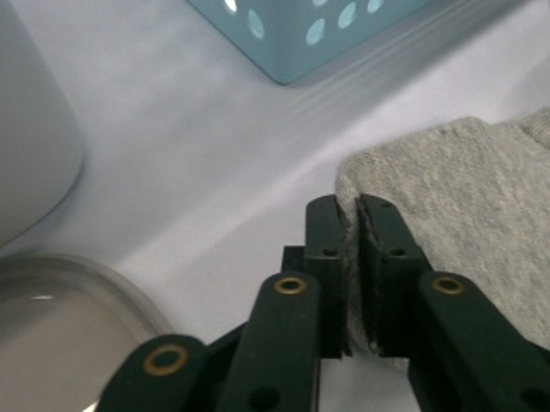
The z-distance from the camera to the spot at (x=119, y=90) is 14 cm.
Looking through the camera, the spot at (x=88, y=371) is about 10 cm away.
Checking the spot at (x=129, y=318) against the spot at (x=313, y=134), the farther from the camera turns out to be the spot at (x=313, y=134).
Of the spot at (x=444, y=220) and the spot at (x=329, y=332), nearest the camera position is the spot at (x=329, y=332).
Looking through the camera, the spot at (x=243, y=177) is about 13 cm away.
